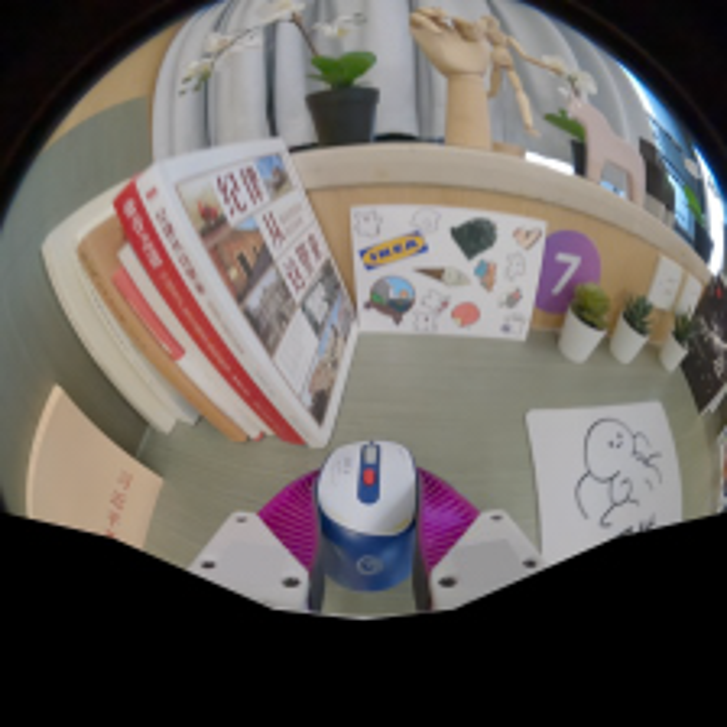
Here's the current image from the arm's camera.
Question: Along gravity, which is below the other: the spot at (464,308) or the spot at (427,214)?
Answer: the spot at (464,308)

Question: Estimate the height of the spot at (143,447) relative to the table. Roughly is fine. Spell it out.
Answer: zero inches

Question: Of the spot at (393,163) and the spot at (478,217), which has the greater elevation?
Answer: the spot at (393,163)

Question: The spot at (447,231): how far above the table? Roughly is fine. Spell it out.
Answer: five inches

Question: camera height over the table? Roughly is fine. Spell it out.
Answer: nine inches

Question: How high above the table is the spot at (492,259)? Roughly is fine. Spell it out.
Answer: four inches

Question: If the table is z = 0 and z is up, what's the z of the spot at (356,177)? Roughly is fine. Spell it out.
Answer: seven inches

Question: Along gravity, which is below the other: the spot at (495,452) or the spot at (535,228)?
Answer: the spot at (495,452)

